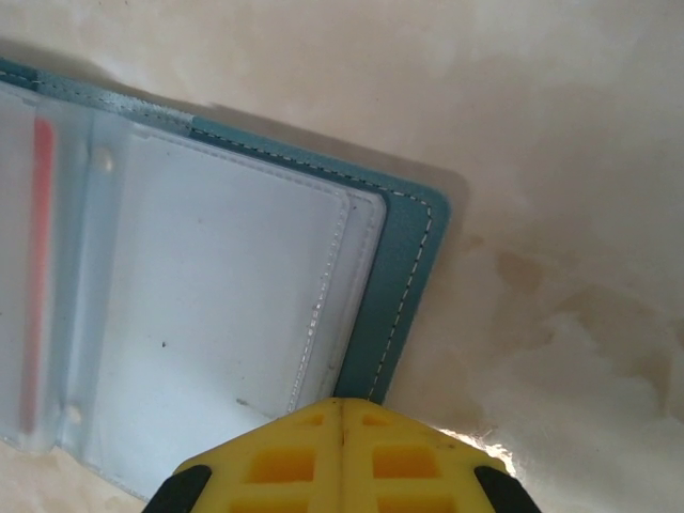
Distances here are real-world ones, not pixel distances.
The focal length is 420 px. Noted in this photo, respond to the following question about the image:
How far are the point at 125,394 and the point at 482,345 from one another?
9.2 cm

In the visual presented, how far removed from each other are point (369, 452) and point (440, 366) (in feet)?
0.10

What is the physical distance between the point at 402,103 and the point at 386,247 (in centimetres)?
3.0

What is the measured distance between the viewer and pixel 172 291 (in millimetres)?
101

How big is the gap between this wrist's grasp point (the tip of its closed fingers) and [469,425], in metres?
0.03

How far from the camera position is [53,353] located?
11.1 centimetres

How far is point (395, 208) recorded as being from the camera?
88 millimetres

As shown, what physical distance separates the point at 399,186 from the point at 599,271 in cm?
4.3

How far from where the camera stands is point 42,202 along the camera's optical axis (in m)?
0.10

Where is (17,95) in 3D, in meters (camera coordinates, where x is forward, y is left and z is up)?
(0.097, 0.075, 0.038)

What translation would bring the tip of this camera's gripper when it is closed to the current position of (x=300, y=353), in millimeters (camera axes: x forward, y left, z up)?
(3, 10, 14)

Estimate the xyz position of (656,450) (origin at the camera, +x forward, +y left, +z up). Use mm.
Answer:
(87, -66, -40)

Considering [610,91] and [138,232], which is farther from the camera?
[138,232]

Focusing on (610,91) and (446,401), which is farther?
(446,401)

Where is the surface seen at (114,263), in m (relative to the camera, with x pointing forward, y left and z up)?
(0.103, 0.056, -0.001)

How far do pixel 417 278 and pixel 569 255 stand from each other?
0.03 m

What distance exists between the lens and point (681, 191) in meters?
0.08

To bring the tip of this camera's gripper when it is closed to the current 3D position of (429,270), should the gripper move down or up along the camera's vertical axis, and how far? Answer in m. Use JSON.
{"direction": "up", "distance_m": 0.033}

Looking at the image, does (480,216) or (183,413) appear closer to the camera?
(480,216)

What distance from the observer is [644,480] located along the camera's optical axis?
0.292ft

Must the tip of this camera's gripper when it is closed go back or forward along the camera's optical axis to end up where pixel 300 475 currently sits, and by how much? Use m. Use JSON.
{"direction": "back", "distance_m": 0.021}

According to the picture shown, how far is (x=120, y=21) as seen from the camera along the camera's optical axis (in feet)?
0.31

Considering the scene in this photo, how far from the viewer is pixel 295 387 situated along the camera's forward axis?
0.10 m

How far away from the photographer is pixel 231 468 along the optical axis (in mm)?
64

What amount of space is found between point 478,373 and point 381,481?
41 millimetres
